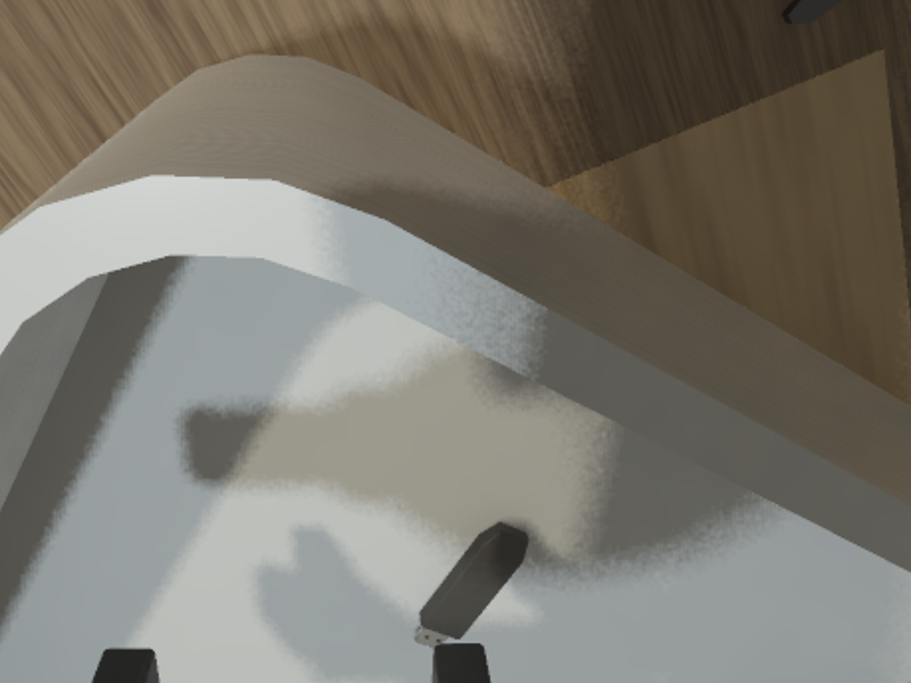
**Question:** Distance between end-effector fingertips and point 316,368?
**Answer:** about 7.0 cm

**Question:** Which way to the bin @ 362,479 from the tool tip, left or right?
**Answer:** right

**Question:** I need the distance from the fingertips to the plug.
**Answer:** about 8.8 cm

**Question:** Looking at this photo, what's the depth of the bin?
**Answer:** about 18.5 cm

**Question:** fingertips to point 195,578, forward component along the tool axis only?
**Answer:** about 6.9 cm

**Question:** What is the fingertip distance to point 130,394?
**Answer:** about 8.0 cm

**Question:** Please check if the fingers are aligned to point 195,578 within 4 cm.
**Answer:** no

